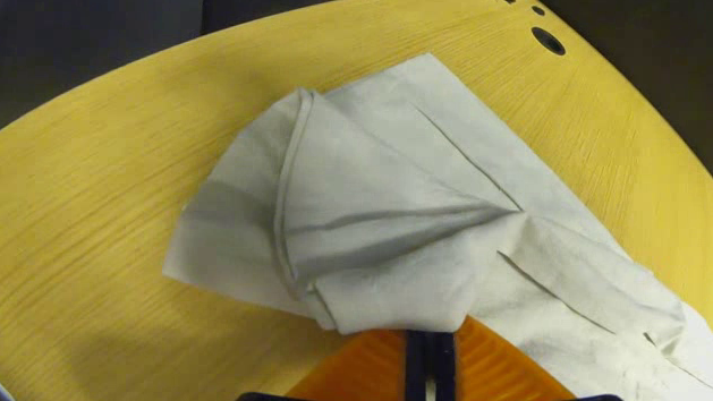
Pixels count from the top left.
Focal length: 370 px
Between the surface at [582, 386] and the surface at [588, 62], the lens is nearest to the surface at [582, 386].
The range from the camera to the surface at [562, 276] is 168 millimetres.
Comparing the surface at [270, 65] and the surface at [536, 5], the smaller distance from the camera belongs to the surface at [270, 65].
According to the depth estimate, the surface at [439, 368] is 98 millimetres from the camera.
